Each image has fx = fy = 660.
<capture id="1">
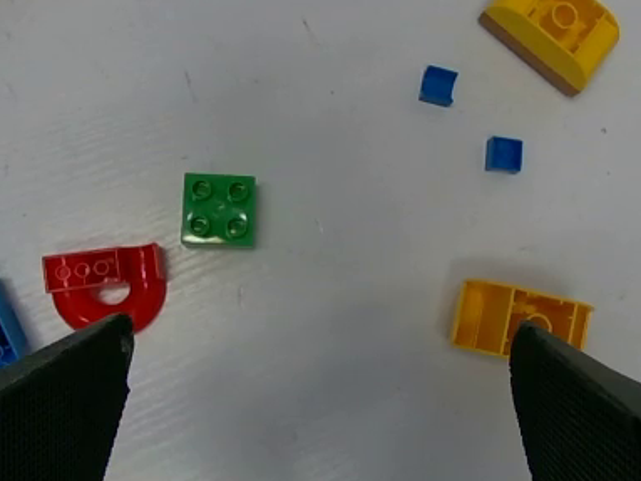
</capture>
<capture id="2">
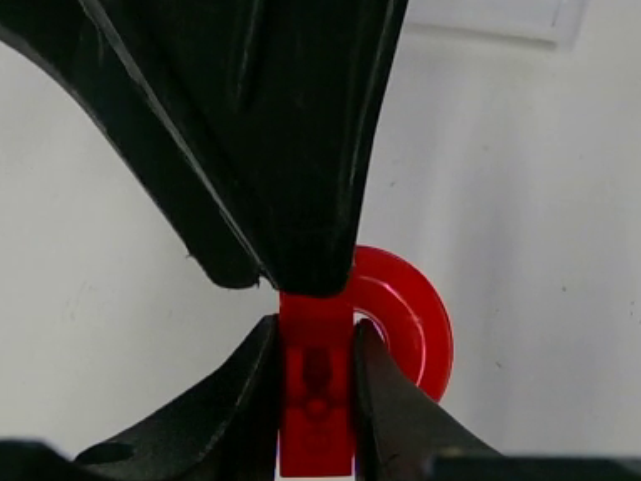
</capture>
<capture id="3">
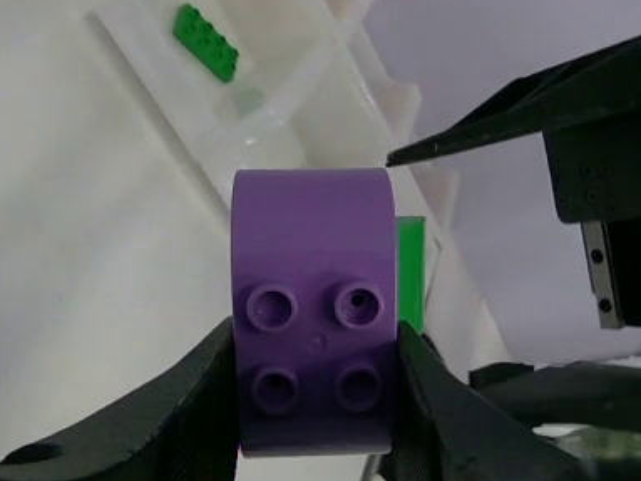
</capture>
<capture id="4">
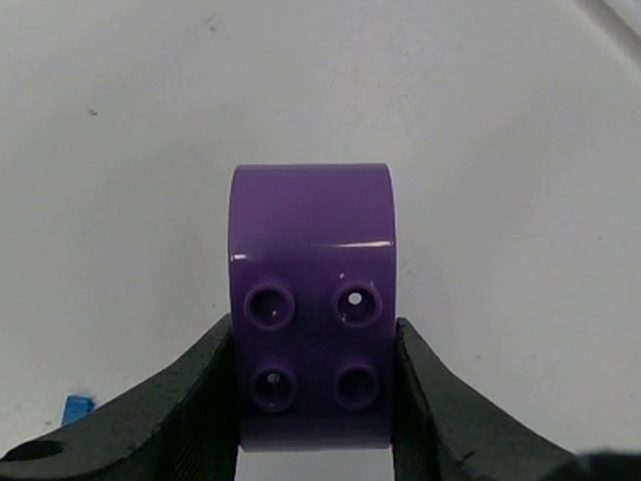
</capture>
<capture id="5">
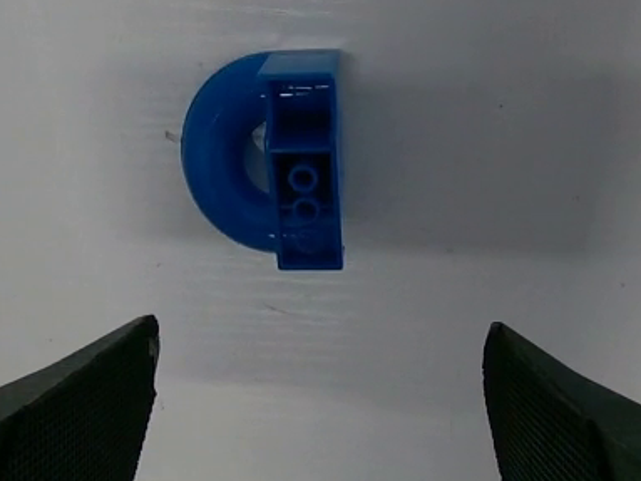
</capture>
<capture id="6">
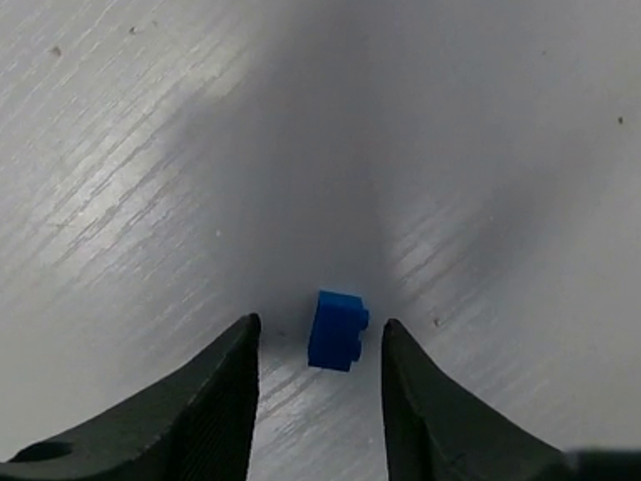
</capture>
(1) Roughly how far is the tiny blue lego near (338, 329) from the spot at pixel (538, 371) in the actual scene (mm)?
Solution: From the tiny blue lego near (338, 329) to the spot at pixel (538, 371) it is 52 mm.
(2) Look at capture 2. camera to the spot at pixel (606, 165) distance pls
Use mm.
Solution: The estimated depth of the spot at pixel (606, 165) from the camera is 431 mm.
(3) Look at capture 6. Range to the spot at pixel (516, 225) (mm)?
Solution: The spot at pixel (516, 225) appears at a camera distance of 147 mm.
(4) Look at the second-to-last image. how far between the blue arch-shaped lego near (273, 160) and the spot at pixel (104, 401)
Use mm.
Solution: The vector from the blue arch-shaped lego near (273, 160) to the spot at pixel (104, 401) has a length of 61 mm.
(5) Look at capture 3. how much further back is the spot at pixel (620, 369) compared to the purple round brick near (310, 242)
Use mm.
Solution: From the viewpoint, the spot at pixel (620, 369) is farther than the purple round brick near (310, 242) by approximately 102 mm.
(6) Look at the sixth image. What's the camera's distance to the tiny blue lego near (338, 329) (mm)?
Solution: The tiny blue lego near (338, 329) appears at a camera distance of 147 mm.
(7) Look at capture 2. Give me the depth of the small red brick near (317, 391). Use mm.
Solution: The estimated depth of the small red brick near (317, 391) from the camera is 100 mm.
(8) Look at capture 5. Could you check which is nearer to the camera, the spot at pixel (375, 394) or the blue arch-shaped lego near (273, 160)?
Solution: From the camera's viewpoint, the closer of the spot at pixel (375, 394) and the blue arch-shaped lego near (273, 160) is the blue arch-shaped lego near (273, 160).
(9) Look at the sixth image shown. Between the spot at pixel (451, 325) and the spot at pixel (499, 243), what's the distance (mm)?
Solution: The spot at pixel (499, 243) lies at a distance from the spot at pixel (451, 325) of about 22 mm.
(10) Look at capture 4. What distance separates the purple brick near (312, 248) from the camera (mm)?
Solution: The camera sees the purple brick near (312, 248) at a depth of 121 mm.
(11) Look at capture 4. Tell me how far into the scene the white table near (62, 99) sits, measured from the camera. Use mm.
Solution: The camera depth at the white table near (62, 99) is 333 mm.
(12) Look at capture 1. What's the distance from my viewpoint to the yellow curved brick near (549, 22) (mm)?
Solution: The estimated depth of the yellow curved brick near (549, 22) from the camera is 310 mm.
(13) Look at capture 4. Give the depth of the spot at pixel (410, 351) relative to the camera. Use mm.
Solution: The camera sees the spot at pixel (410, 351) at a depth of 120 mm.
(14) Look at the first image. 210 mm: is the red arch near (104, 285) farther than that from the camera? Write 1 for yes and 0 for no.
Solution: 1
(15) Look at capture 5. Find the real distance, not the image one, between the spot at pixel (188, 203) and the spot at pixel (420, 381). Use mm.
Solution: The vector from the spot at pixel (188, 203) to the spot at pixel (420, 381) has a length of 87 mm.
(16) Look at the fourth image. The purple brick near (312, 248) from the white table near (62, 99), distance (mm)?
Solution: As the crow flies, the purple brick near (312, 248) to the white table near (62, 99) is 258 mm.
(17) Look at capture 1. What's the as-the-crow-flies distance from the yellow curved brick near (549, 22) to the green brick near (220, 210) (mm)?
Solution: Straight-line distance, the yellow curved brick near (549, 22) to the green brick near (220, 210): 180 mm.
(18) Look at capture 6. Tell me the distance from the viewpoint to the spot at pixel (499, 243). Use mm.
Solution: The spot at pixel (499, 243) has a depth from the camera of 148 mm.
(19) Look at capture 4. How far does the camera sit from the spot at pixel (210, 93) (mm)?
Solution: Measured from the camera, the spot at pixel (210, 93) is 352 mm away.
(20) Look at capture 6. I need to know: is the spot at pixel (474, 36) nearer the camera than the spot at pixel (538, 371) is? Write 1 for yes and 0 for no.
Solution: 1
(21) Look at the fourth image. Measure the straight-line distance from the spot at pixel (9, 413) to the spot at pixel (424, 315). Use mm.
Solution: The actual distance between the spot at pixel (9, 413) and the spot at pixel (424, 315) is close to 203 mm.
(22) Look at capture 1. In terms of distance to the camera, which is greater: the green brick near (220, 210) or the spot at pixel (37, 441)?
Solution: Of the two, the green brick near (220, 210) and the spot at pixel (37, 441), the farther is the green brick near (220, 210).
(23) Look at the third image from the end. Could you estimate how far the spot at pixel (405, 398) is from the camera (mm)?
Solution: In camera coordinates, the spot at pixel (405, 398) has a depth of 106 mm.
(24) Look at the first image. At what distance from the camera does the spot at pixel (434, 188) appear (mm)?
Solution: Relative to the camera, the spot at pixel (434, 188) sits at a depth of 325 mm.
